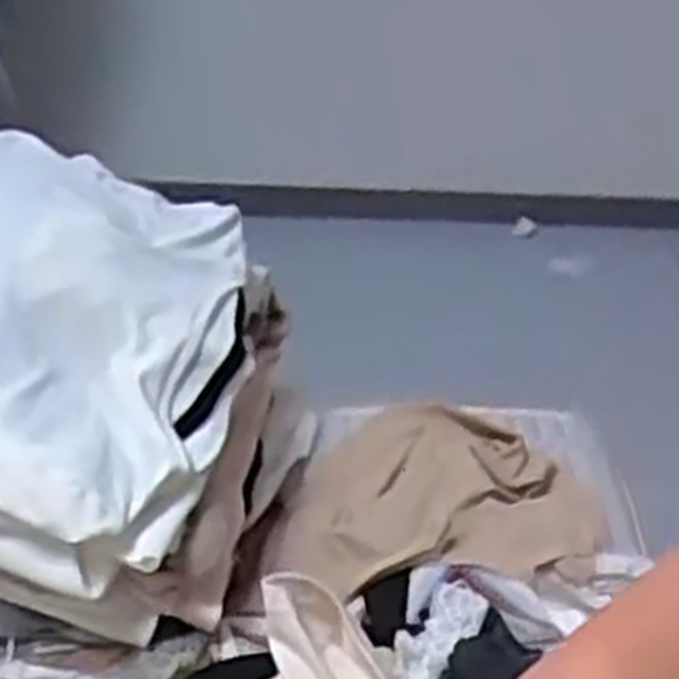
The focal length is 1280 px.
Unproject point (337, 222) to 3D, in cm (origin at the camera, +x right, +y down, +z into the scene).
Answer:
(0.0, -19.2, 219.3)

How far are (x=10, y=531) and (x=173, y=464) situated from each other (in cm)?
11.6

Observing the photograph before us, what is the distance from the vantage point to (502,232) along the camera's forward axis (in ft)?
7.374

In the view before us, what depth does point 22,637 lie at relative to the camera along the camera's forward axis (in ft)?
2.989

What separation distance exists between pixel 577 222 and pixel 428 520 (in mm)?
1279

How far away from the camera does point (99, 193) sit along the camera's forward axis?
993 mm

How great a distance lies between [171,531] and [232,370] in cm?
13.7

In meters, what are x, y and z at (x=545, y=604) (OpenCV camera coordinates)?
(0.164, 0.210, 0.992)

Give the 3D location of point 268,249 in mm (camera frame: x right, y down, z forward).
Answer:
(-118, -150, 2229)

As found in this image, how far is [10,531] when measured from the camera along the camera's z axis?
0.832m

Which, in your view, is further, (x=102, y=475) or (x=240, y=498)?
(x=240, y=498)

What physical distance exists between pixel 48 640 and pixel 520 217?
57.52 inches

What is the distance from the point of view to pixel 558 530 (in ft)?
3.427

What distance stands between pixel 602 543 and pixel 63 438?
456 mm

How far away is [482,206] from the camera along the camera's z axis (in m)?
2.179

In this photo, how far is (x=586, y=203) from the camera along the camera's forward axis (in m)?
2.201

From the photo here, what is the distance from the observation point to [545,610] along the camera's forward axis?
3.232 feet

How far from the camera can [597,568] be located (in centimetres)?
102.1

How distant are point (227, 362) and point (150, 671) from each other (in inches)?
9.10

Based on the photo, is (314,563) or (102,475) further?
(314,563)
